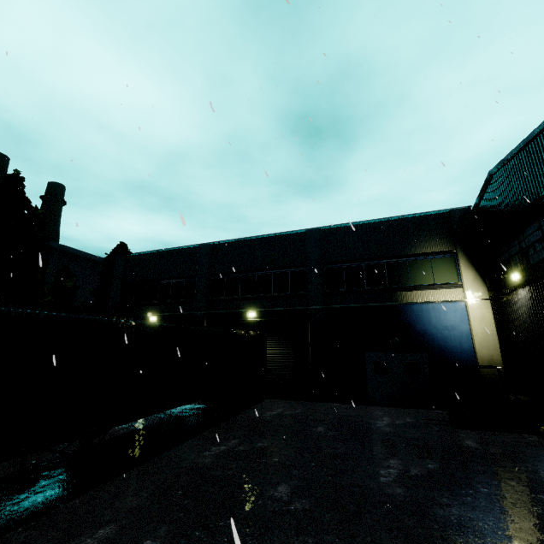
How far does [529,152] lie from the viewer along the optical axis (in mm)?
9746

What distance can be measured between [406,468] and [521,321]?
8.61m

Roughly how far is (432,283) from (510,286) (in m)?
3.30

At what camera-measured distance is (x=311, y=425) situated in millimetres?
10511

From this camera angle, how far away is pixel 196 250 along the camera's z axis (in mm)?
20336

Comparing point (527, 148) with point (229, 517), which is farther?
point (527, 148)

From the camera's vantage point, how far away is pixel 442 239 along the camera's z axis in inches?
588

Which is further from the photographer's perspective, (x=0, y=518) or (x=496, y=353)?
(x=496, y=353)

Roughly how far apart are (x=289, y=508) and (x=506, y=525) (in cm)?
372

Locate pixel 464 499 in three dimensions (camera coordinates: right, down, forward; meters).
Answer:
(3.82, 4.55, 5.47)

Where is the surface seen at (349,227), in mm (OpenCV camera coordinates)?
(4729, -2694, 16819)

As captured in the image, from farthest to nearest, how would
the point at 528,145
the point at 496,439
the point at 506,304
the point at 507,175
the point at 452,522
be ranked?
the point at 506,304 → the point at 507,175 → the point at 528,145 → the point at 496,439 → the point at 452,522

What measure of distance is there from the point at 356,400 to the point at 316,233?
973cm

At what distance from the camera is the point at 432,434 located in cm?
943

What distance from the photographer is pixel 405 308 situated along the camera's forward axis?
1470 cm

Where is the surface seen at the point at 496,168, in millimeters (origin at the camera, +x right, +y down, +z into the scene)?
(9649, -4466, 11827)

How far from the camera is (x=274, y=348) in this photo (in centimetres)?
1684

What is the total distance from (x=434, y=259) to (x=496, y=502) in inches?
462

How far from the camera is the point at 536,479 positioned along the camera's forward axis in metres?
6.31

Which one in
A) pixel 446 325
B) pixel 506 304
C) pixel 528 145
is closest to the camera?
pixel 528 145

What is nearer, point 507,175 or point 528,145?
point 528,145

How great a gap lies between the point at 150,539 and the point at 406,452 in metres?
6.90

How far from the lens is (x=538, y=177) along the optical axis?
9362mm
